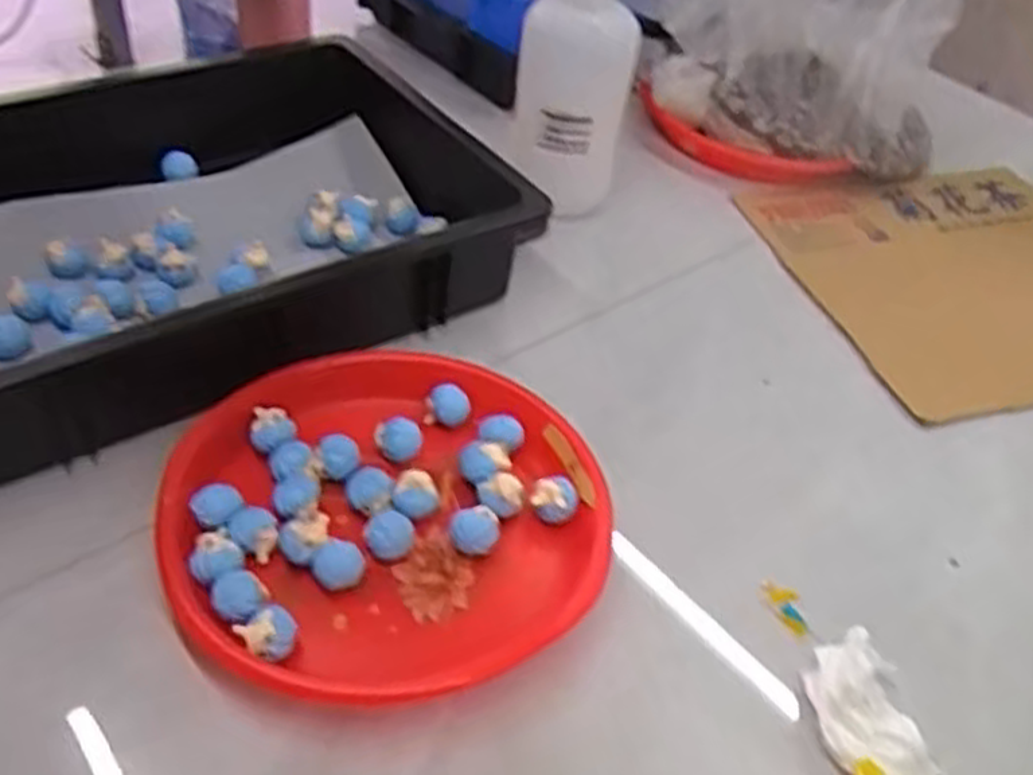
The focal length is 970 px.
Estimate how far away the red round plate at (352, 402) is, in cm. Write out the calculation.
Edges: (152, 525), (614, 525)
Physical size ≈ 27.5 cm
Apparent size = 614 - 152 = 462 px
Depth = focal length * physical size / apparent size = 970 * 27.5 / 462 = 57.7 cm
